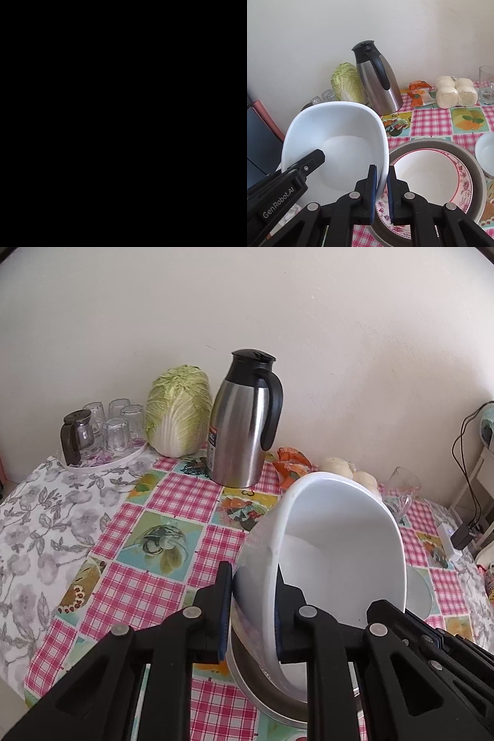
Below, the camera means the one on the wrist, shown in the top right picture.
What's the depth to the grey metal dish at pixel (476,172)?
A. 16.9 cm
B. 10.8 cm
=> A
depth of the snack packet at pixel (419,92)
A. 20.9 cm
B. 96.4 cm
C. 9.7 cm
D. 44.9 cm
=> D
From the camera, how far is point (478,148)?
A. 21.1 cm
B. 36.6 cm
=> A
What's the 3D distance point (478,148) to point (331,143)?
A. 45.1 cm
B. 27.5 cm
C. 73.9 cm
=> B
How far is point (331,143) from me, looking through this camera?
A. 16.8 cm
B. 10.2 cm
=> A
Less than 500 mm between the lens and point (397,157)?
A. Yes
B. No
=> A
